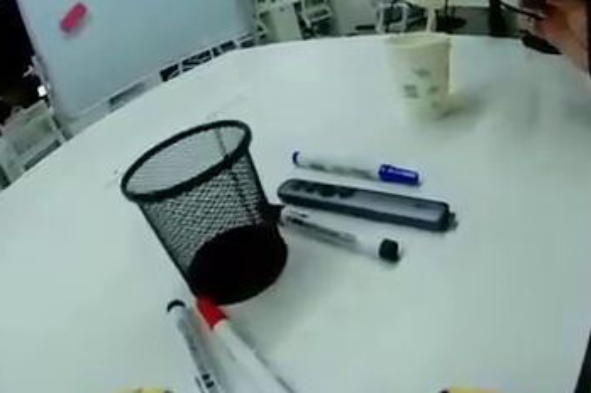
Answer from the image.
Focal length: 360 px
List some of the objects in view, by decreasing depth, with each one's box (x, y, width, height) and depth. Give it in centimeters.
1. white chair: [0, 103, 68, 77]; 243.1 cm
2. red whiteboard eraser: [59, 2, 29, 32]; 91.5 cm
3. blue marker: [291, 151, 131, 35]; 30.0 cm
4. dark gray remote: [278, 178, 178, 54]; 25.8 cm
5. black mesh pen holder: [120, 120, 168, 183]; 18.5 cm

